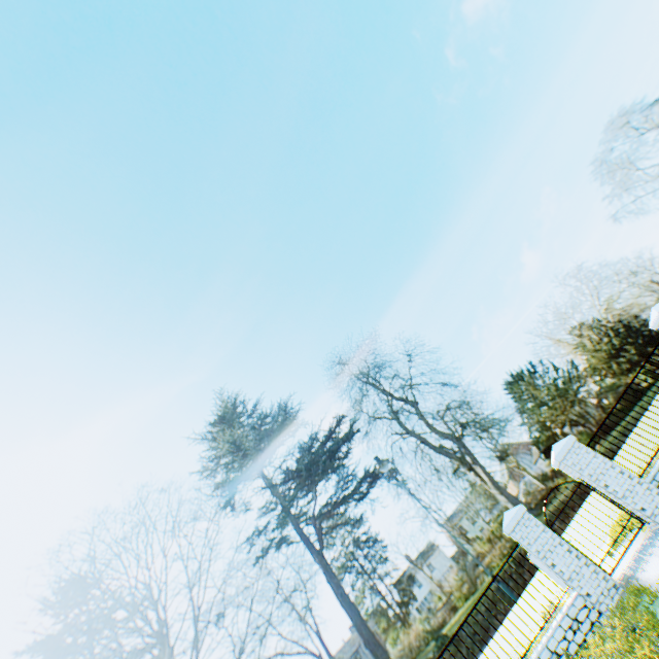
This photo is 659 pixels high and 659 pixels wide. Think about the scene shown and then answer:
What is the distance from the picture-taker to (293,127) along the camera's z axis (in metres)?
62.5

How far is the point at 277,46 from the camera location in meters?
56.5

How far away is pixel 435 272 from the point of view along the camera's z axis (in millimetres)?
65938

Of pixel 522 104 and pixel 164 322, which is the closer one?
pixel 522 104

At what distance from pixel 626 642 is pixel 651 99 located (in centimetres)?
6896

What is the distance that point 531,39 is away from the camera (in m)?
49.9

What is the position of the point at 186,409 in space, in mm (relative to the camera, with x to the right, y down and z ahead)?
(-28025, 15682, 64750)

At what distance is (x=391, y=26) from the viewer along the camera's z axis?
53969mm

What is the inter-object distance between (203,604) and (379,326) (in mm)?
56802

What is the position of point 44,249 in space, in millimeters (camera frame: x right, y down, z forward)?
(-48712, -13653, 56375)

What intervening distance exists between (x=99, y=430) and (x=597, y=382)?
8527 cm

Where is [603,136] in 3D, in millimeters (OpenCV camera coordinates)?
(41849, -29443, 50250)

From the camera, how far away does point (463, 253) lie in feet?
210

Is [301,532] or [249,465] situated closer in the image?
[301,532]

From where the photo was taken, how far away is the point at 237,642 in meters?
50.8

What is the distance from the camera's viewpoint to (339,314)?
70375 mm

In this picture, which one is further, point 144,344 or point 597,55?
point 144,344

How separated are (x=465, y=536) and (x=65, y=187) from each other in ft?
296

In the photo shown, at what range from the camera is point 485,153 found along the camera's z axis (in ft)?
192

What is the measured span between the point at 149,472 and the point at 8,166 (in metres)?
55.2

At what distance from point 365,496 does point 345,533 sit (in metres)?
7.08
